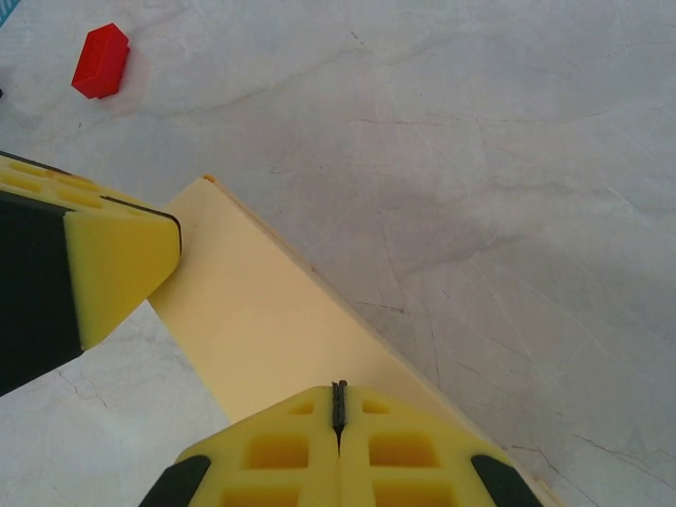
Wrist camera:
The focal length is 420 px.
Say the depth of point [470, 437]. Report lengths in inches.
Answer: 2.6
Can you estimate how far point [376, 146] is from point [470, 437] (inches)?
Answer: 8.1
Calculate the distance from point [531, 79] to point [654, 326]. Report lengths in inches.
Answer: 5.6
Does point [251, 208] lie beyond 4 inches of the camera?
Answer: Yes
